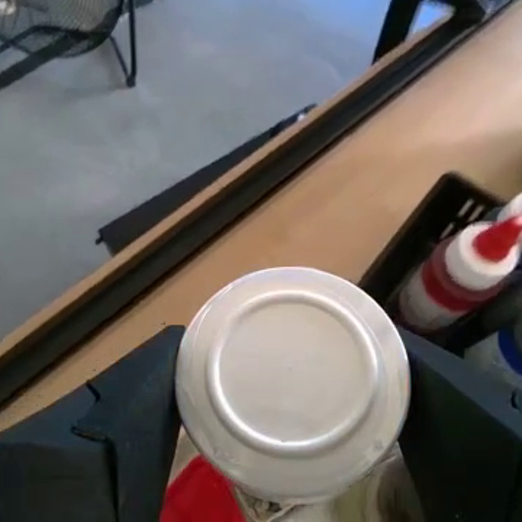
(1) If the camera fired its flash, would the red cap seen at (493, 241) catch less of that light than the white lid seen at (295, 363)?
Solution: yes
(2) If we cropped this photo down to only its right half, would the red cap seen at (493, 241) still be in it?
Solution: yes
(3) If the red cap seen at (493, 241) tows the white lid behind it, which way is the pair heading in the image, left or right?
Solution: right
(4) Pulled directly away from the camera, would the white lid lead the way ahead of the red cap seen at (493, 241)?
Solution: no
